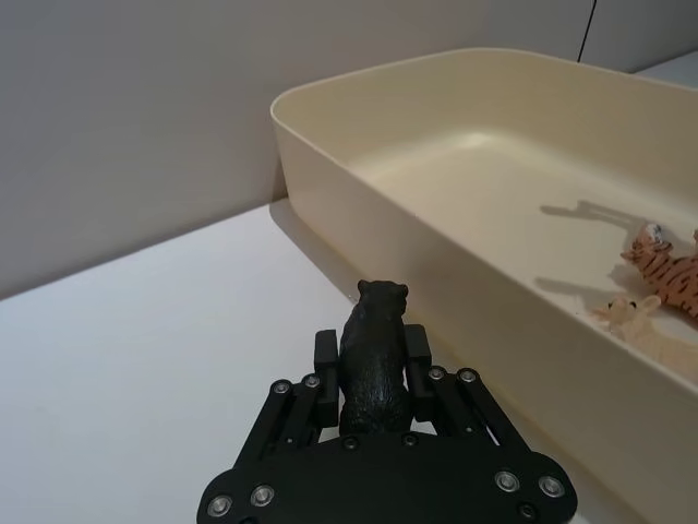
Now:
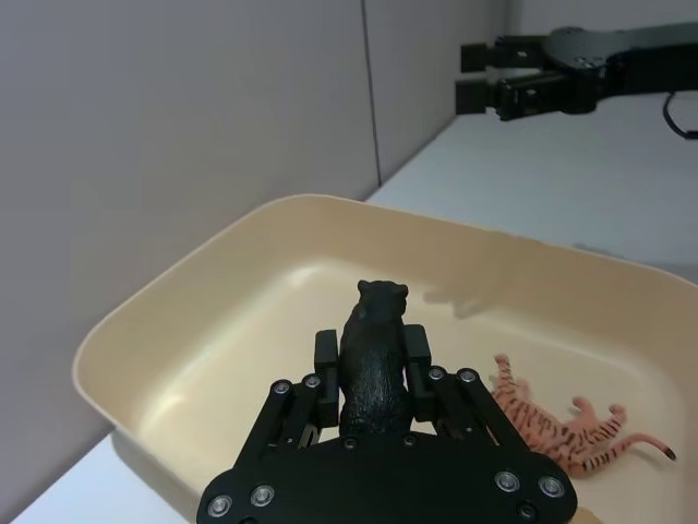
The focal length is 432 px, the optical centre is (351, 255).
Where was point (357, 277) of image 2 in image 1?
[531, 152]
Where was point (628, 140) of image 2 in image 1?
out of view
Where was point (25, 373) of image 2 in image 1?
[230, 105]
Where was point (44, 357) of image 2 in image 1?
[247, 98]
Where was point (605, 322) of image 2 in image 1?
out of view
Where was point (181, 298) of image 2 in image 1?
[364, 104]
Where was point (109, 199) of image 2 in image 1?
out of view
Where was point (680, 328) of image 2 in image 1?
out of view
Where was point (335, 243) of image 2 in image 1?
[518, 112]
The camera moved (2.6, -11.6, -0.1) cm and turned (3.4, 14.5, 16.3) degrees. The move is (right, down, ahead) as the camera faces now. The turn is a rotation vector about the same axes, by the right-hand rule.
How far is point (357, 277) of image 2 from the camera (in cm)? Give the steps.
In image 1: (531, 152)
Lens distortion: small
Corrected for the turn = (531, 152) rotated by (-3.4, -14.5, -16.3) degrees = (383, 156)
Shift in y = 156 − 277 = -121 px
Pixels from centre = 156 − 255 = -99 px
Depth = (focal length × move down − pixels from centre × move ahead) ÷ shift = (432 × (-11.6) − (-99) × (-0.1)) ÷ (-121) = (-5011.2 − 9.9) ÷ (-121) = -5021.1 ÷ (-121) = 41.5 cm
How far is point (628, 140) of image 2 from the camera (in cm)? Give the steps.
In image 1: out of view, so can't triangulate
Estimated depth ≈ 59.6 cm
